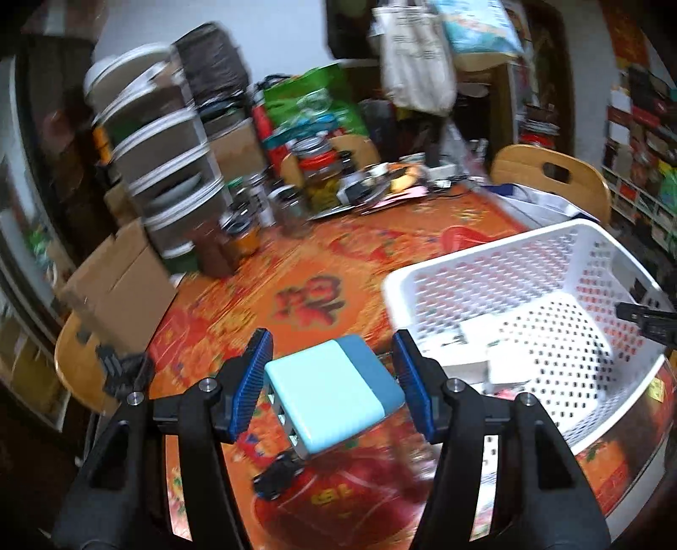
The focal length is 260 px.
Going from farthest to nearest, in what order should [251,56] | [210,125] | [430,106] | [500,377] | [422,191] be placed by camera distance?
[251,56] > [210,125] > [430,106] > [422,191] > [500,377]

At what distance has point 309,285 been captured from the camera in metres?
0.461

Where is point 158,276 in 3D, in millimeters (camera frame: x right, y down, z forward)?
(-388, 22, 490)

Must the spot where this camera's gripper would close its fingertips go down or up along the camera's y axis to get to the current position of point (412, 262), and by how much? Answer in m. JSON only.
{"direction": "up", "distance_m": 0.042}

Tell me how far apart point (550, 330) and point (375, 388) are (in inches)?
12.42

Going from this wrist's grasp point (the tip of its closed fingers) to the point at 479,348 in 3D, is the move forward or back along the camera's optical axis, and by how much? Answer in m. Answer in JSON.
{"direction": "forward", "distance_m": 0.064}

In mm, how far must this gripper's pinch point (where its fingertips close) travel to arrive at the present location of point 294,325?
278

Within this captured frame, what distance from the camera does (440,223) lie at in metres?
0.513

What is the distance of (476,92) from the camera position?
2.253ft

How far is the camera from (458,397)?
64 millimetres

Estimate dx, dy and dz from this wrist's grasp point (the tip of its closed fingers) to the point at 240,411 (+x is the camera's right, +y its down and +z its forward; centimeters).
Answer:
(-2.8, 1.0, -6.2)

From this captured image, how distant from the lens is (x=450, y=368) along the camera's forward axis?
19.4cm

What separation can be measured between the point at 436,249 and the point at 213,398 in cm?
45.5

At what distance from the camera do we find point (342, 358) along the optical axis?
0.099m

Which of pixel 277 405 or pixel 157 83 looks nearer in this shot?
pixel 277 405

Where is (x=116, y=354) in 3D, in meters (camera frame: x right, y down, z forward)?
(-0.358, 0.147, 0.303)

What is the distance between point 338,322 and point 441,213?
1.165 ft

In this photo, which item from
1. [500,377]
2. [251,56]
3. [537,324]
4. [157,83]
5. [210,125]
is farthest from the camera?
[251,56]

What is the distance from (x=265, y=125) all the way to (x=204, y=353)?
1.012 meters

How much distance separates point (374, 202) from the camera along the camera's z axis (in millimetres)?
594

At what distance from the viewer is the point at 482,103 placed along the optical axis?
0.799 m

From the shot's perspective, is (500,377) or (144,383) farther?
(144,383)

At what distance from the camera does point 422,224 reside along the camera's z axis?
20.82 inches

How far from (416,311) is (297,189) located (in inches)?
15.83

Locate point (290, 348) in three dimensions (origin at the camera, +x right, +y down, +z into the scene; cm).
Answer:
(-6.0, 11.9, 36.2)

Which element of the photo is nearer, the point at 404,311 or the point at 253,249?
the point at 404,311

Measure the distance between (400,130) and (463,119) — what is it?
31.1 cm
